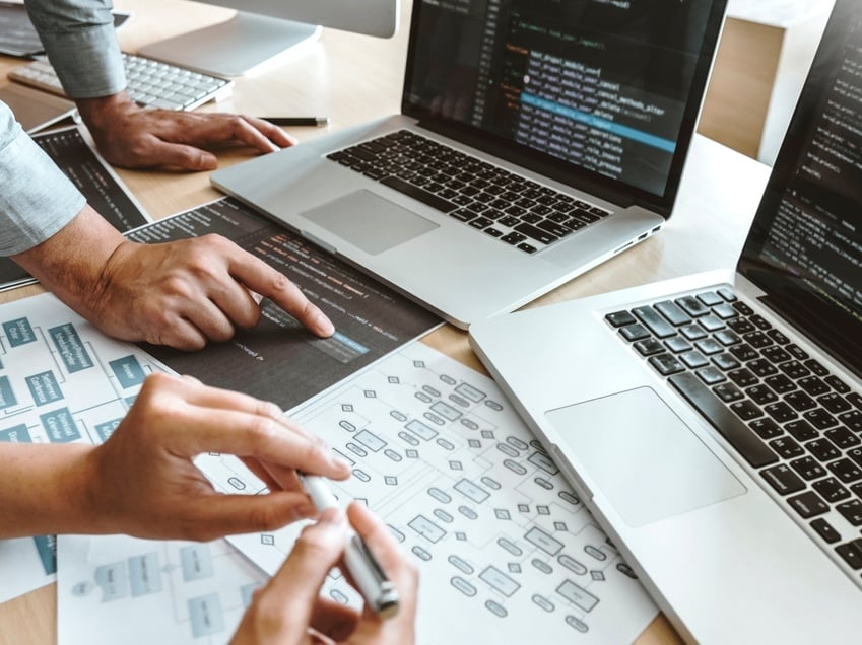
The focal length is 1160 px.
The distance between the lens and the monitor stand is 134.4 cm.
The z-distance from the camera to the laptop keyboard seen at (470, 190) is 101.9 cm.
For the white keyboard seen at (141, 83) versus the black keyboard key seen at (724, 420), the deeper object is the white keyboard.
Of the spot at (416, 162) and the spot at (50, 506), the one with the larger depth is the spot at (416, 162).
